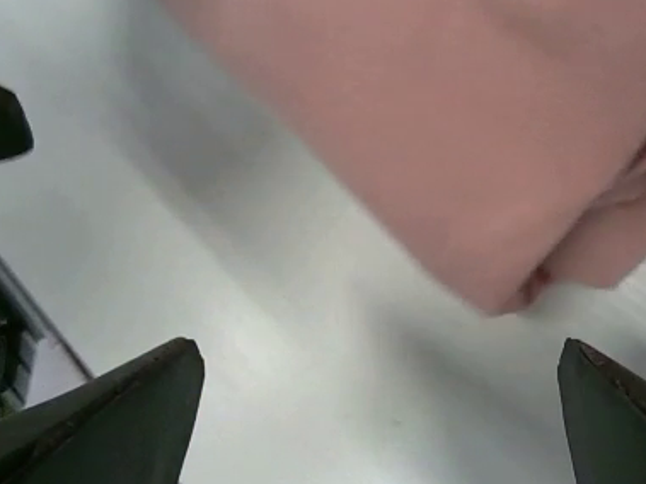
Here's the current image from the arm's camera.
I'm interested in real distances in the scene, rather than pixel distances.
The direct distance between the spot at x=183, y=435 and the spot at x=300, y=58 works out to 4.8 in.
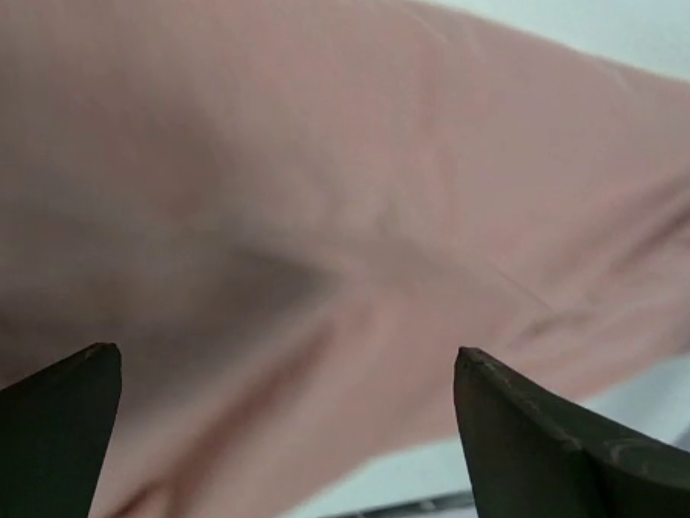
The direct distance between the spot at x=3, y=204 and the spot at x=166, y=463 works out to 5.0 in.
